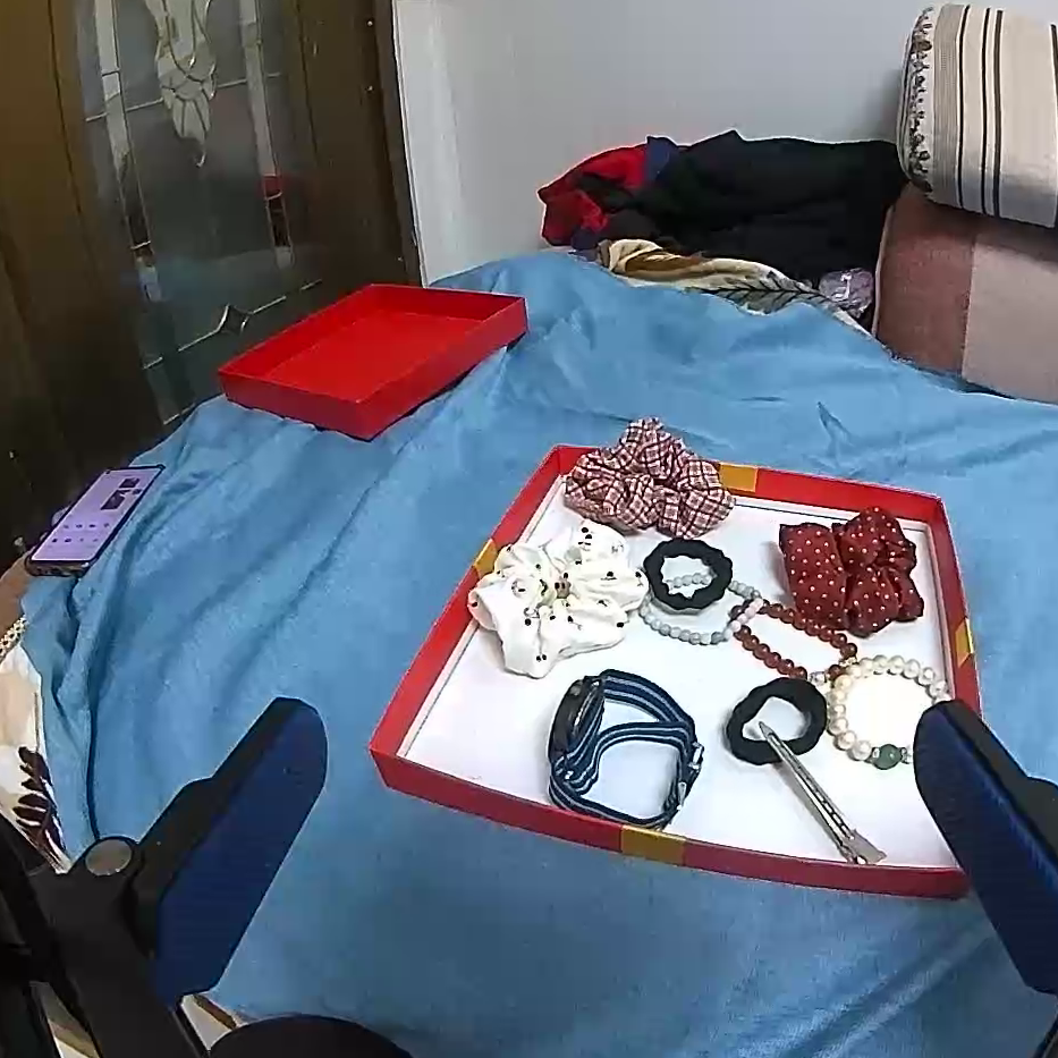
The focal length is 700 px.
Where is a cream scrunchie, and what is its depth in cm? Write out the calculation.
Location: (556, 601)
Edge pixels: (536, 546), (583, 651)
Apparent size = √((583 - 536)² + (651 - 546)²) = 115 px
True size ≈ 6.0 cm
Depth = focal length · true size / apparent size = 700 · 6.0 / 115 = 36.5 cm
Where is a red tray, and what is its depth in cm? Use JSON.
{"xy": [373, 355], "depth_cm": 66.1}
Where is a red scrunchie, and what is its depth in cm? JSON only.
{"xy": [852, 569], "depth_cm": 36.8}
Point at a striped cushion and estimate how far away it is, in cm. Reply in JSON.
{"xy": [1022, 119], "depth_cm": 52.9}
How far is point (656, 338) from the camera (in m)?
0.664
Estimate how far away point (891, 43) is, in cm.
73.5
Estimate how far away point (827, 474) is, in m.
0.495
